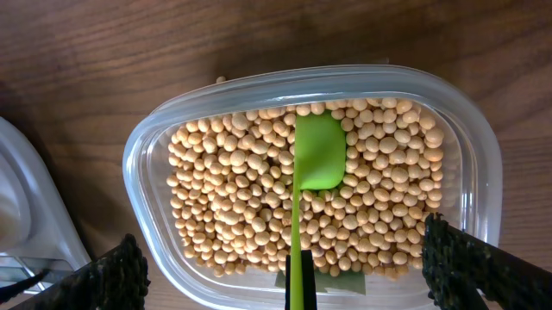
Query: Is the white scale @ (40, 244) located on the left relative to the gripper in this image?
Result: yes
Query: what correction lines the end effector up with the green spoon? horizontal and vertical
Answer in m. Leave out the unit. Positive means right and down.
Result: [+0.022, -0.016]
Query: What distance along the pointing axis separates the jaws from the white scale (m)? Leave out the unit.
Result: 0.132
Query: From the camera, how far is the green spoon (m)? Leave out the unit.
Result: 0.131
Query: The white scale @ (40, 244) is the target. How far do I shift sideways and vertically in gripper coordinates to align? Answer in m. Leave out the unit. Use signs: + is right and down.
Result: [-0.224, +0.119]
